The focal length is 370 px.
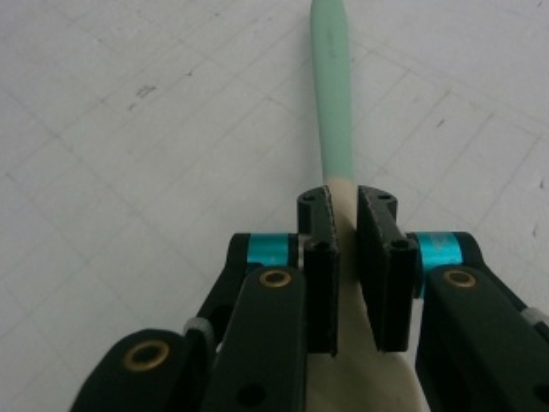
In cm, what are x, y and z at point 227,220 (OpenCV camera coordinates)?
(-1.7, 0.5, 13.7)

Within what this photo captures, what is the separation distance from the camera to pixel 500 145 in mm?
135

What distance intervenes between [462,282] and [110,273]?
11.4 cm

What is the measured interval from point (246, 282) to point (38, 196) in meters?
0.12

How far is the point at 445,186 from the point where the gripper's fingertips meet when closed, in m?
0.05

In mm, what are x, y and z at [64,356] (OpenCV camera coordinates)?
(-66, 48, 123)

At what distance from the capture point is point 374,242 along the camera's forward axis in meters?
0.08

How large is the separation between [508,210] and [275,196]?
0.08m

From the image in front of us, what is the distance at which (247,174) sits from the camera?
14.4cm

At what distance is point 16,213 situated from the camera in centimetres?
15.1

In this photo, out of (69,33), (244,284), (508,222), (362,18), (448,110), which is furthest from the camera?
(69,33)

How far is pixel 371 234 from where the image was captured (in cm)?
8.6

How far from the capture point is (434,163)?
0.14 metres

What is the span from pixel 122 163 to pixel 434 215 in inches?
4.79

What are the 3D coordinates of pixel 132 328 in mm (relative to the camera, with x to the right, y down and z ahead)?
(-45, 40, 124)

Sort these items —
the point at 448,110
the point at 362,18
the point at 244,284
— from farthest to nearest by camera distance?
1. the point at 362,18
2. the point at 448,110
3. the point at 244,284

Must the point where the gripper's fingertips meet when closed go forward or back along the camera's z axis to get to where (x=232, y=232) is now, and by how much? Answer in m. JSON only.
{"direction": "forward", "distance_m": 0.023}

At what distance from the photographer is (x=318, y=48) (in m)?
0.16

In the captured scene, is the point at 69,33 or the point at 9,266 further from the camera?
the point at 69,33

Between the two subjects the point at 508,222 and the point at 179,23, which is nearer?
the point at 508,222

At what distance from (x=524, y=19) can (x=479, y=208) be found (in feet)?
0.34

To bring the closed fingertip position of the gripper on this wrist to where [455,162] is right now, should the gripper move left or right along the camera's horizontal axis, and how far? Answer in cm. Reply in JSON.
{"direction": "right", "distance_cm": 5.0}

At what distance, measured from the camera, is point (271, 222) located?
5.28 inches

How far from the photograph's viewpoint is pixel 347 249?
104mm

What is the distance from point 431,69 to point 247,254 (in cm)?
12.5

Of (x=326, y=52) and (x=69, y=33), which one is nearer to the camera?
(x=326, y=52)

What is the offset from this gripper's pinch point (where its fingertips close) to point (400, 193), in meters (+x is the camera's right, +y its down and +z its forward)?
(0.028, -0.011, 0.021)
